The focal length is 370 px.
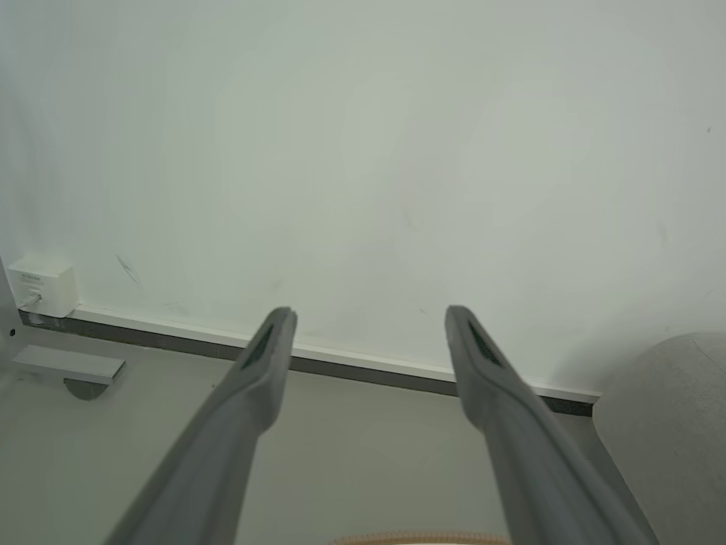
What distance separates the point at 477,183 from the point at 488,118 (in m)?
0.093

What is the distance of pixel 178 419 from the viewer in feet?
1.951

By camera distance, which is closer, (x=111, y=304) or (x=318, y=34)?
(x=318, y=34)

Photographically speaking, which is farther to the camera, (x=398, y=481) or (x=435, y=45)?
(x=398, y=481)

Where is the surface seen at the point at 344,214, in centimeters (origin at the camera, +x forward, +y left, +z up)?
(59.7, 3.0, 9.2)

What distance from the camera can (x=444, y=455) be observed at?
642mm

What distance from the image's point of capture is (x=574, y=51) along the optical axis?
1.608 ft

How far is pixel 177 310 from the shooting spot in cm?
68.4

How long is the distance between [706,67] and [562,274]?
347 mm

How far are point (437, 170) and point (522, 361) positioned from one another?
1.411ft

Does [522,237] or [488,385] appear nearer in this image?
[488,385]

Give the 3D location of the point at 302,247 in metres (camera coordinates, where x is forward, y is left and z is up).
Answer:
(0.624, 0.101, 0.041)

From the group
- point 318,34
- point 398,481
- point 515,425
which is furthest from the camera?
point 398,481

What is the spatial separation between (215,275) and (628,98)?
69.7 centimetres

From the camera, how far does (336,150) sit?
0.551 meters

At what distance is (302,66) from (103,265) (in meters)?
0.484

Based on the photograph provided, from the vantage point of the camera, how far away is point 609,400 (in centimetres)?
61.8

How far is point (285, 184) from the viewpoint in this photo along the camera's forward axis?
22.62 inches

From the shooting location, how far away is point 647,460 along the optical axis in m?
0.513

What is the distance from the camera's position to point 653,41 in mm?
481

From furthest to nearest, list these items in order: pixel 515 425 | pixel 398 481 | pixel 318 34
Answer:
pixel 398 481
pixel 318 34
pixel 515 425

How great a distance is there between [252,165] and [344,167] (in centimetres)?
14.0

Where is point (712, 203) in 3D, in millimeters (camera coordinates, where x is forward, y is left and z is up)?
(580, -567, 113)
